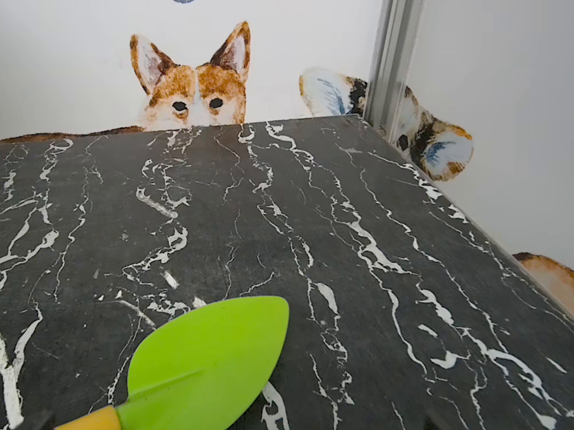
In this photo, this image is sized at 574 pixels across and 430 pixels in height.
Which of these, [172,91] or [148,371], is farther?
[172,91]

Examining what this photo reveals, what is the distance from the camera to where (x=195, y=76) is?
0.47 meters

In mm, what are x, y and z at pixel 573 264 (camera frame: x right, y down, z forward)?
(231, 38, 344)

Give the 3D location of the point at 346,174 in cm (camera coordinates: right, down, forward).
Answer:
(5.7, -3.8, 39.7)

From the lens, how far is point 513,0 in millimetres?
374

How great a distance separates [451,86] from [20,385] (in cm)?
47.6

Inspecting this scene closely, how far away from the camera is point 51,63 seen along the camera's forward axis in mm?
414

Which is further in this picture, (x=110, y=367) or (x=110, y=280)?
(x=110, y=280)

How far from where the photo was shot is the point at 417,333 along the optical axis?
0.25 metres

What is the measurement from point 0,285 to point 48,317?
53 mm

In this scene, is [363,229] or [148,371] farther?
[363,229]

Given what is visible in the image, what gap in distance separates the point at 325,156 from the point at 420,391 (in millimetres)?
254

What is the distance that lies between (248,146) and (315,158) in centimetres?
7.7

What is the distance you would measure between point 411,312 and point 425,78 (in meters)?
0.33

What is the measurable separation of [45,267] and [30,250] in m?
0.03

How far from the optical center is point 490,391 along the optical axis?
22.8cm

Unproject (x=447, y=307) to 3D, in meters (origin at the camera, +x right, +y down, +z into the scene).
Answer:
(0.105, 0.058, 0.273)

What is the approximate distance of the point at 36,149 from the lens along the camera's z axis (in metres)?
0.41

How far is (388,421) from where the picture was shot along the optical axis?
20.8 centimetres

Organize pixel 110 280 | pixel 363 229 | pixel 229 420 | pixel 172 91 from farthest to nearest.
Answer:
pixel 172 91 → pixel 363 229 → pixel 110 280 → pixel 229 420

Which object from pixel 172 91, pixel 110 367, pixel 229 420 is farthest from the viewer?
pixel 172 91

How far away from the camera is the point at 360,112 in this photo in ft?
1.81

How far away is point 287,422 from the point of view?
20.1 centimetres
